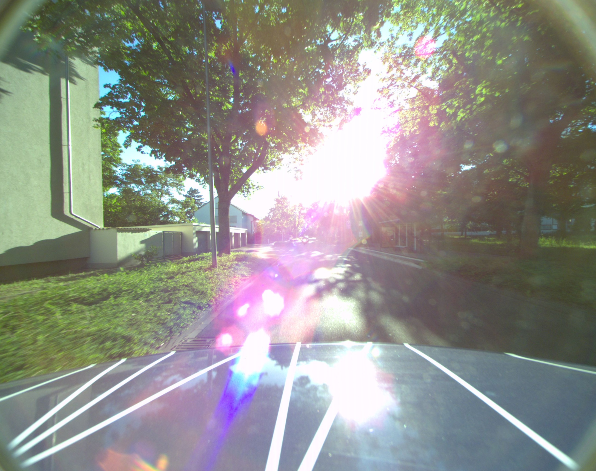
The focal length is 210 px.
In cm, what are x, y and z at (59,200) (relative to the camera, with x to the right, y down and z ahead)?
(-1018, -158, 888)

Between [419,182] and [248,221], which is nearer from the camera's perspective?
[419,182]

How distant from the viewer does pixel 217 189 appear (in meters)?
9.97

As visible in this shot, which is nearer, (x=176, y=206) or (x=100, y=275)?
(x=100, y=275)

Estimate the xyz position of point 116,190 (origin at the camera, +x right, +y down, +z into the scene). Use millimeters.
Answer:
(-17868, -4681, 20505)

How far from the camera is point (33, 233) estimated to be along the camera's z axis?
8.01m

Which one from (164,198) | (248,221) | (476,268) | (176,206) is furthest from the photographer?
(248,221)

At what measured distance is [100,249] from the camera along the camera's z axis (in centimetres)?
1008

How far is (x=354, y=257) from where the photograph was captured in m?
17.4

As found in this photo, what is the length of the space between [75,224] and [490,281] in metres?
16.2

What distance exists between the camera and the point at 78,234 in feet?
31.6

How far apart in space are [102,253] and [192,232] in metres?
5.90

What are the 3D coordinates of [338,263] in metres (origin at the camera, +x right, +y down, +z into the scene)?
(2.45, 1.60, 12.88)

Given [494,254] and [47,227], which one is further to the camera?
[494,254]

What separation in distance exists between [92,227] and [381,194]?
2454cm

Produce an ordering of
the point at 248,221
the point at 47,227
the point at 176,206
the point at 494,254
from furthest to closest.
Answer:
the point at 248,221, the point at 176,206, the point at 494,254, the point at 47,227

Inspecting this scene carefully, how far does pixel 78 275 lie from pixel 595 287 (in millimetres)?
16600

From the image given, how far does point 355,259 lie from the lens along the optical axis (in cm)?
1529

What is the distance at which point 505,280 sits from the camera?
5823 mm

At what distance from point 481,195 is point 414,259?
487cm

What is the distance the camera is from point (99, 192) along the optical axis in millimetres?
10642

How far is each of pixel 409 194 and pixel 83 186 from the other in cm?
2734

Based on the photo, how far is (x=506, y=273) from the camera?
6.13 metres
